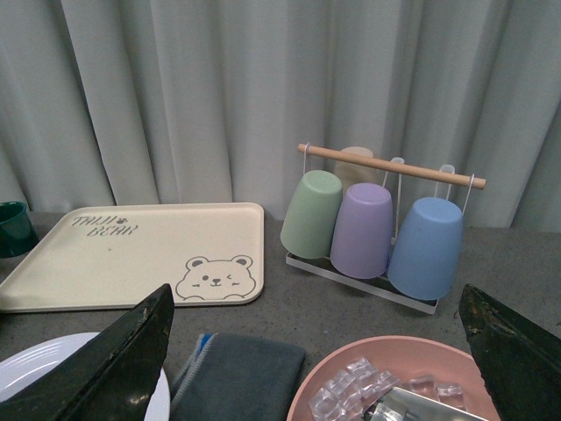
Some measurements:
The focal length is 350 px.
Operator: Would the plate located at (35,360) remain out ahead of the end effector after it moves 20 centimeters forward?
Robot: no
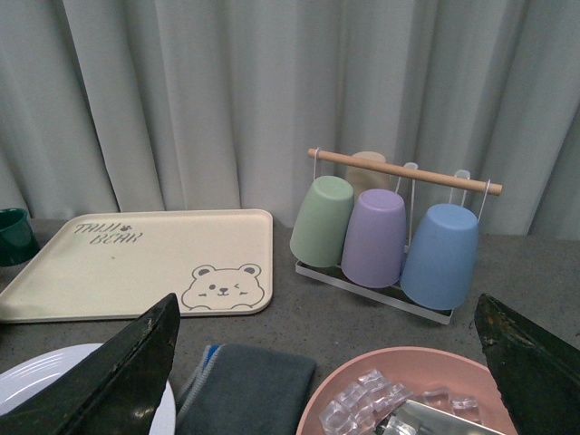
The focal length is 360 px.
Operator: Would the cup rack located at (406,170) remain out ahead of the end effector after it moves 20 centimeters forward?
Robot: yes
